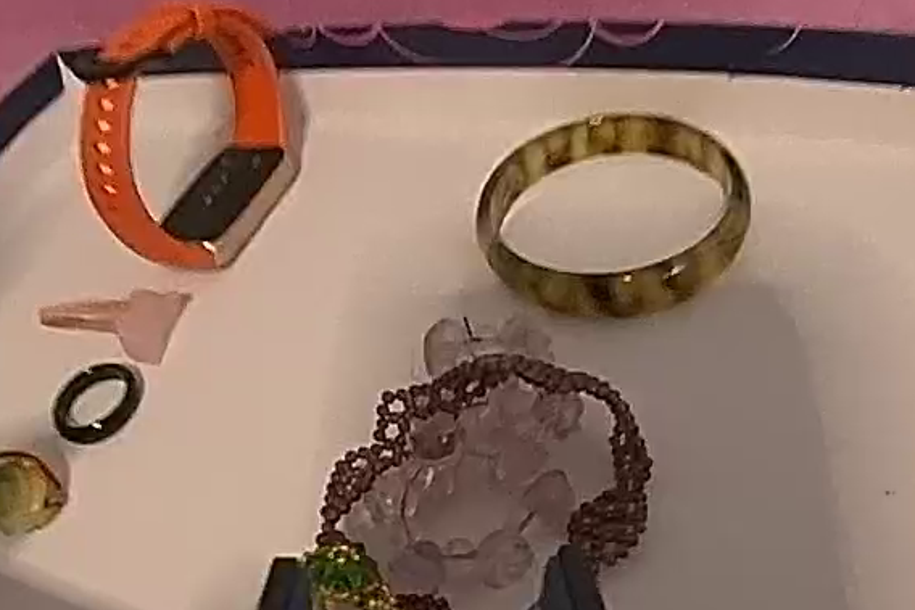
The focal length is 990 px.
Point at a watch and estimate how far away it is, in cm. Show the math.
Pixel: (250, 177)
Opposite edges: (156, 9), (210, 267)
Size in pixels = √((210 - 156)² + (267 - 9)²) = 264 px
True size ≈ 6.5 cm
Depth = focal length × true size / size in pixels = 990 × 6.5 / 264 = 24.4 cm
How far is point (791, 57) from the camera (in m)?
0.212
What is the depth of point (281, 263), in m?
0.242
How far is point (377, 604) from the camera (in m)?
0.156
